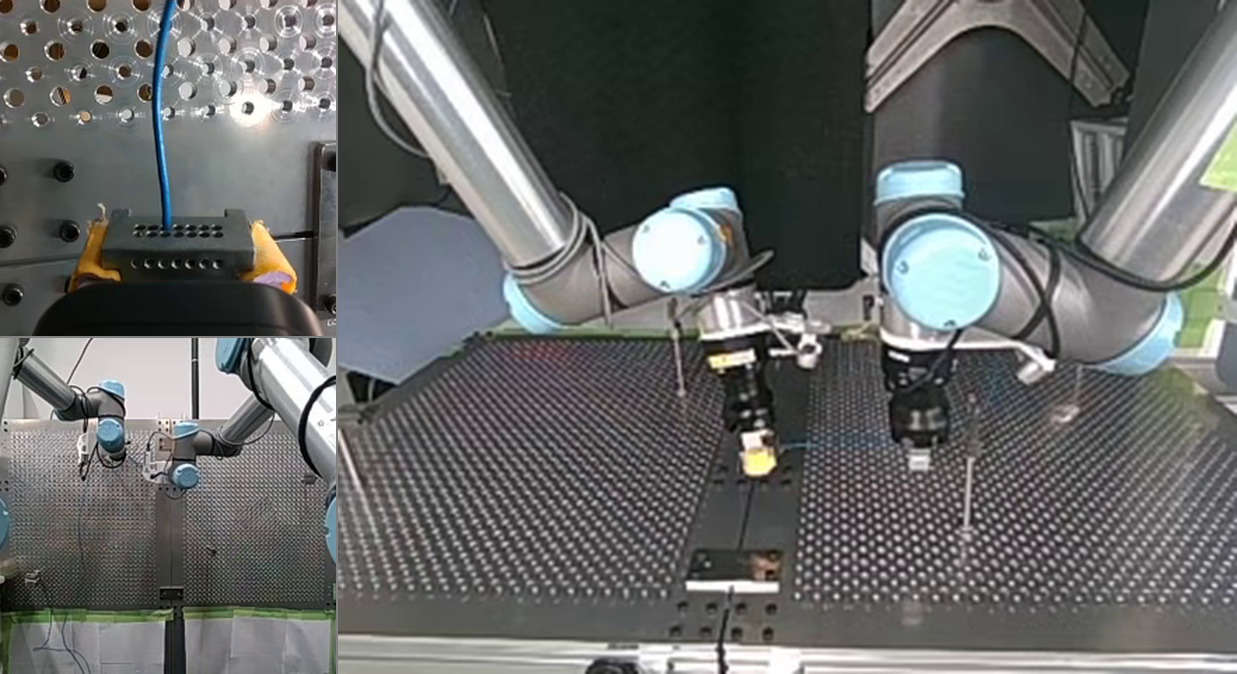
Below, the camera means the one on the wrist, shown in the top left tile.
Q1. Tell me the distance from the camera to the surface at (154, 37). Measure in cm.
A1. 19.6 cm

Q2. how far away is the dark grey connector located at (178, 245) from the surface at (154, 37)
Measure in cm.
A2. 11.8 cm

Q3. quick check: the dark grey connector located at (178, 245) or the surface at (2, 207) closer to cam?
A3. the dark grey connector located at (178, 245)

Q4. Please compare the surface at (69, 20) and the surface at (138, 268) and say which is nearer to the camera.
A4. the surface at (138, 268)

Q5. Determine whether the surface at (328, 117) or the surface at (13, 16) is closer to the camera.
A5. the surface at (13, 16)

Q6. distance from the surface at (328, 117) to the surface at (13, 16) in cm?
A6. 15.8 cm

Q7. How far apart are the surface at (138, 268) and the surface at (247, 56) in real space, point to point in cm?
A7. 13.2 cm

Q8. How far is the surface at (247, 56) from where the picture was taken in cm?
A8. 20.5 cm

